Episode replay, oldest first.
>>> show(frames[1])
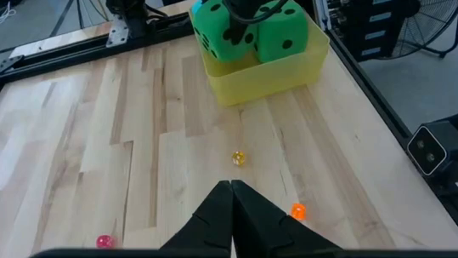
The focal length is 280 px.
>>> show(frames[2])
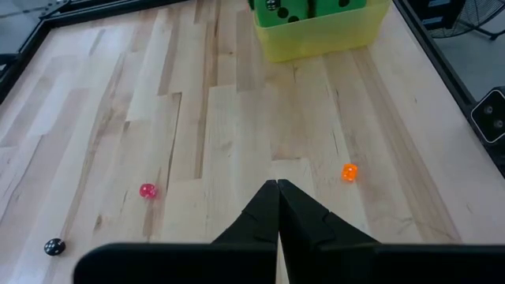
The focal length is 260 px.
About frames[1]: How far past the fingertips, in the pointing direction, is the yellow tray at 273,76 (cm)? 32.6cm
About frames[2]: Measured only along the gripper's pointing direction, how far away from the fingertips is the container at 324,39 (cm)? 29.4cm
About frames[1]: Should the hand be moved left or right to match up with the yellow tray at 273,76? right
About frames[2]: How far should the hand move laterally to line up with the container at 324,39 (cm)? right 8.7cm
